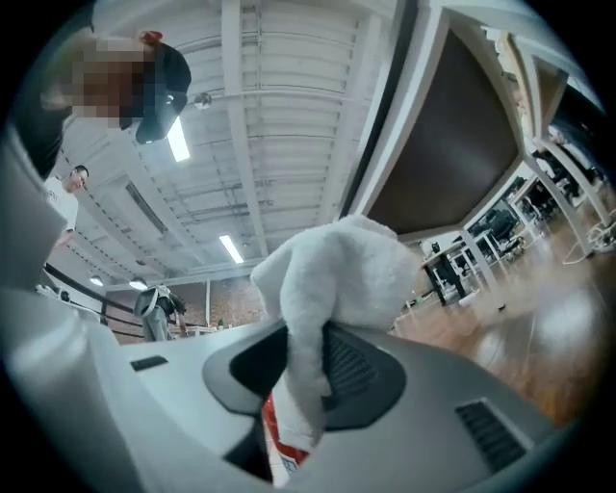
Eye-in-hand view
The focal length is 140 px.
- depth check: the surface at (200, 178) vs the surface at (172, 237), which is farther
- Looks like the surface at (172, 237).
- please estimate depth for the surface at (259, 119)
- About 1.63m from the camera.
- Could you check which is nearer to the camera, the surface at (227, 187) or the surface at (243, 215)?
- The surface at (227, 187) is nearer the lens.
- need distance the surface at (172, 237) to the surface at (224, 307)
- ~2.30m
